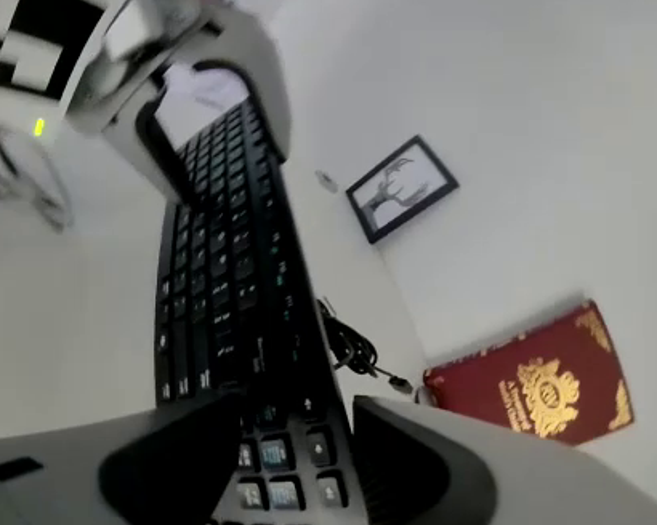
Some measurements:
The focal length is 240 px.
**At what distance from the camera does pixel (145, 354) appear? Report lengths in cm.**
Looks like 12.5 cm.

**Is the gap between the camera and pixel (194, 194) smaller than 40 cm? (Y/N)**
Y

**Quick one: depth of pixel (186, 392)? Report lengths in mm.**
Its depth is about 97 mm.

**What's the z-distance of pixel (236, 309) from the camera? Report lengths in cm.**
It's 11.4 cm away.

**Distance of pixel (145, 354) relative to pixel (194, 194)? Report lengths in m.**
I get 0.129 m.

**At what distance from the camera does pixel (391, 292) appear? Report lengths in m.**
Approximately 0.437 m.

